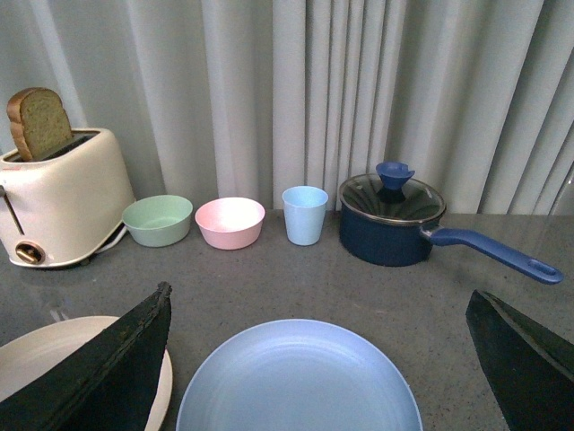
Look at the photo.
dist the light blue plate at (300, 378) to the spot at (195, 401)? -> 11.1 cm
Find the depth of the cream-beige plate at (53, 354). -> 39.9 cm
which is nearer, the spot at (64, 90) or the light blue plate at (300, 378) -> the light blue plate at (300, 378)
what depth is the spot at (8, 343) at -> 38.8 cm
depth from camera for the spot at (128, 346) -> 7.5 cm
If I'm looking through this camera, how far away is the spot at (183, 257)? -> 57.4 cm
